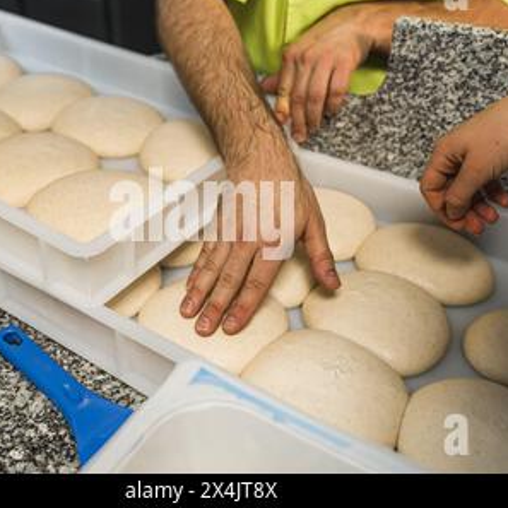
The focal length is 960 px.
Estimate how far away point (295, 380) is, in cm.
79.8
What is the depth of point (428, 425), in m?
0.778
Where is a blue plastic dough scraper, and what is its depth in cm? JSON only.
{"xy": [62, 392], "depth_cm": 79.4}
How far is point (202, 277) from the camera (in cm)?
86.6
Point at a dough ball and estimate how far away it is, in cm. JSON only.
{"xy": [332, 383], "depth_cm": 79.6}
